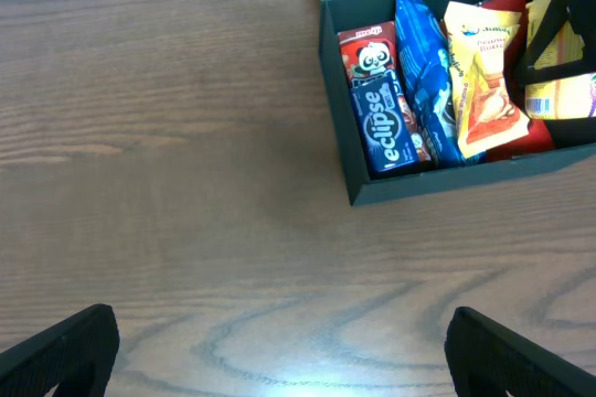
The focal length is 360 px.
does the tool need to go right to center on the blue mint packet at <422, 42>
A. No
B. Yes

B

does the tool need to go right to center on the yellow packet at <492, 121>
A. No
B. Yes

B

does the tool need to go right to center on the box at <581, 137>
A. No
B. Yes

B

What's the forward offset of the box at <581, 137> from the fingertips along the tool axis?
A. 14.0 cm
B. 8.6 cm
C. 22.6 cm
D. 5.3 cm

C

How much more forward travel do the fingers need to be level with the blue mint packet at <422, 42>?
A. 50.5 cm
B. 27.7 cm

B

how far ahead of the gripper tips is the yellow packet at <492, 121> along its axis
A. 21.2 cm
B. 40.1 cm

A

